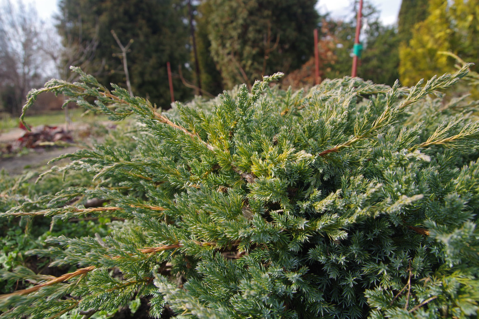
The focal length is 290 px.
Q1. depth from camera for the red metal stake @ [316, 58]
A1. 143.9cm

